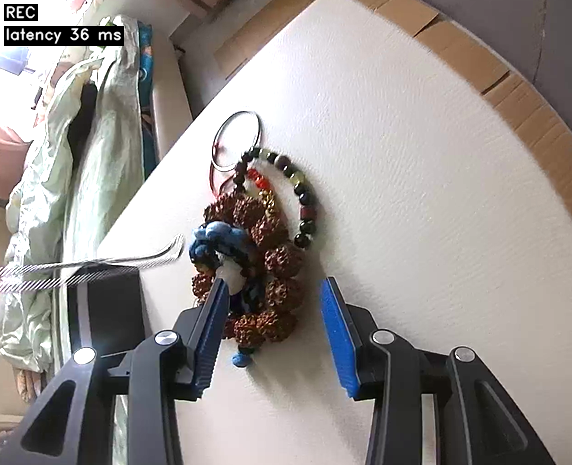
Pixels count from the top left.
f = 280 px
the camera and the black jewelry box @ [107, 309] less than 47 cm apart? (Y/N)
Y.

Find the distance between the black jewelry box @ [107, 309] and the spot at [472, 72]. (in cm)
78.9 cm.

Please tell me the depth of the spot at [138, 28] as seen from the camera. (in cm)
93.5 cm.

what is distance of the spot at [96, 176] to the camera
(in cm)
47.0 cm.

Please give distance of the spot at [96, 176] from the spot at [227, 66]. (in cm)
79.2 cm.

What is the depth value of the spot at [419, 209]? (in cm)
12.2 cm.

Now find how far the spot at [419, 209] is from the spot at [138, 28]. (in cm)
145.9 cm.

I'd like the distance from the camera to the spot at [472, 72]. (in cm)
46.6 cm.

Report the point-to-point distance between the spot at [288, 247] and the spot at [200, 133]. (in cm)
15.6 cm.

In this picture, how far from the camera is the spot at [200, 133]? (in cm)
23.6 cm.

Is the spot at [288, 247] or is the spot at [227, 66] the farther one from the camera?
The spot at [227, 66].

